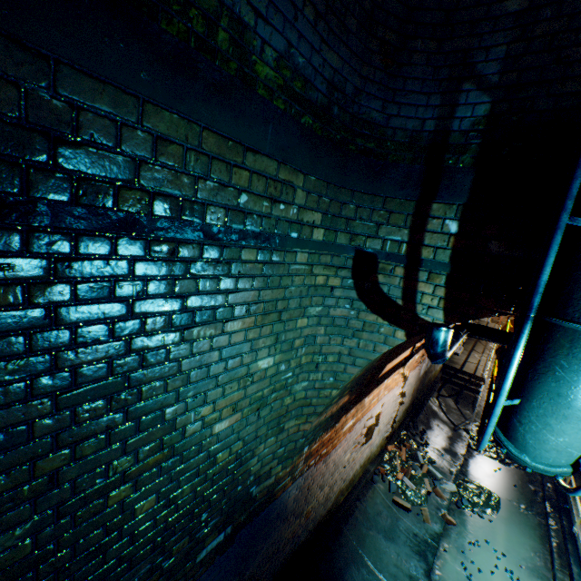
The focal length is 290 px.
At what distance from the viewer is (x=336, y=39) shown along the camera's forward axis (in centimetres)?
196

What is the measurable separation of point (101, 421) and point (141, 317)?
0.52 metres

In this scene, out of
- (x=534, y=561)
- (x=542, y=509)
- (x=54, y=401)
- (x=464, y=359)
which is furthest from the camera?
(x=464, y=359)

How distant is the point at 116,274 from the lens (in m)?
1.25

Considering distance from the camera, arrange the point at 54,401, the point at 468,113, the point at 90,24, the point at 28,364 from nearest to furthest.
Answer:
the point at 90,24
the point at 28,364
the point at 54,401
the point at 468,113

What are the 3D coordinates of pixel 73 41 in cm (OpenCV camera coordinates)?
(-71, -82, 95)

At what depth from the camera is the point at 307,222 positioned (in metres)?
2.22

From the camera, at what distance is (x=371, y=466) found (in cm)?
586

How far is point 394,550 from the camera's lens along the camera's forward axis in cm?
483

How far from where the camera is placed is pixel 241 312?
192cm

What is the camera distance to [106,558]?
157 cm

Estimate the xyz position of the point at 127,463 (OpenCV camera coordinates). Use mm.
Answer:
(-856, 908, 1525)

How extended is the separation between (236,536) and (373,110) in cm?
380

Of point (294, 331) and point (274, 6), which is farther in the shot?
point (294, 331)

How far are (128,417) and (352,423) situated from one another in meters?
3.53

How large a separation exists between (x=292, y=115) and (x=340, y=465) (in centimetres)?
460

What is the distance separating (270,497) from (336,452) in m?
1.51

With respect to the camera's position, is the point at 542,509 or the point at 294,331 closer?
the point at 294,331

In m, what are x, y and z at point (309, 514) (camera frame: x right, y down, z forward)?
(0.25, 2.97, 3.86)

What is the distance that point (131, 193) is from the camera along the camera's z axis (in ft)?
4.00

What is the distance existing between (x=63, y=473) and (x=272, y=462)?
1832mm

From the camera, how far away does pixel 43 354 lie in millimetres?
1118

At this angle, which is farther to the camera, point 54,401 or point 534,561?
point 534,561
